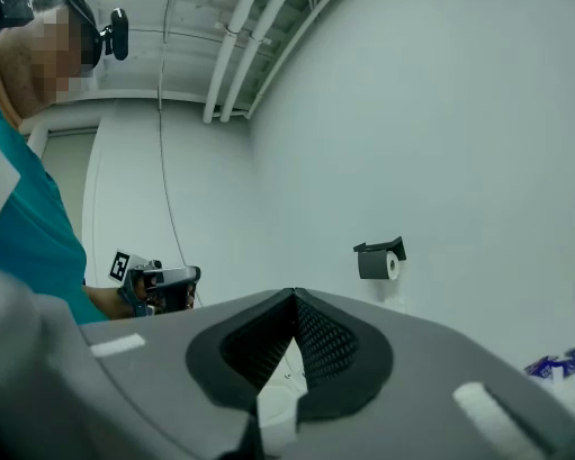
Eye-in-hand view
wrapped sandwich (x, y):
not visible
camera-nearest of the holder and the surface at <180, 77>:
the holder
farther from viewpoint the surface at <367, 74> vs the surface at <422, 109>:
the surface at <367, 74>
